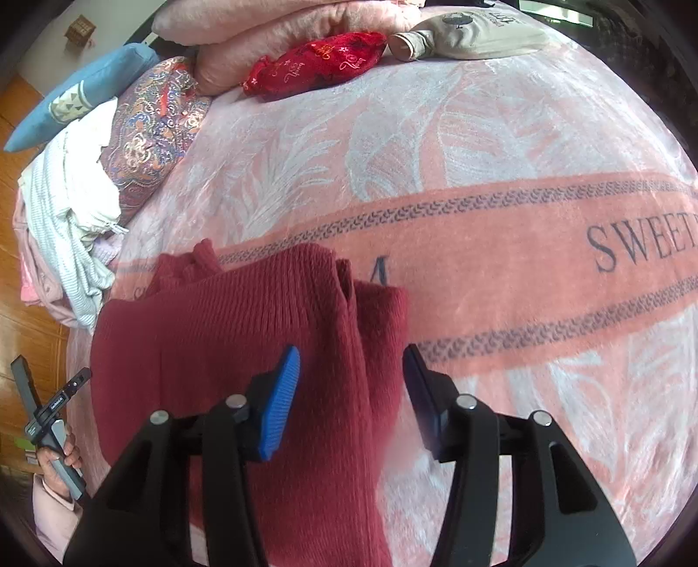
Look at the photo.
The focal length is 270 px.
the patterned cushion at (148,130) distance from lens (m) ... 0.29
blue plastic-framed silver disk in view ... 0
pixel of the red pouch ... (314,65)
